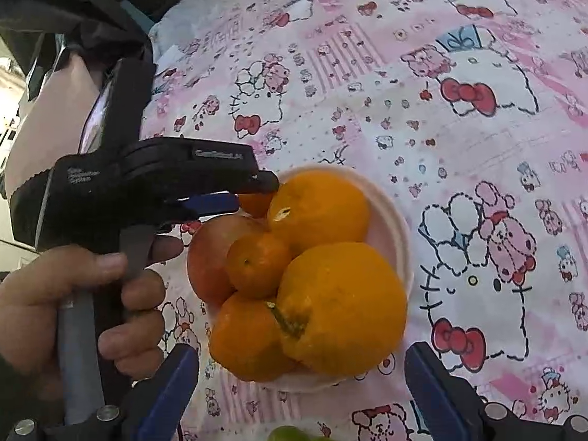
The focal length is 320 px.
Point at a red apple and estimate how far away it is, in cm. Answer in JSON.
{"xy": [210, 255], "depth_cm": 24.7}
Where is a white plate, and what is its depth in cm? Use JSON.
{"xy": [395, 235], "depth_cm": 23.9}
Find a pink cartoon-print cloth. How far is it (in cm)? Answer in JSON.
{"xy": [549, 151], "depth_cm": 18.9}
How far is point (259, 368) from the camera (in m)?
0.23
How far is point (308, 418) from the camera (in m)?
0.25
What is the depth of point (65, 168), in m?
0.11
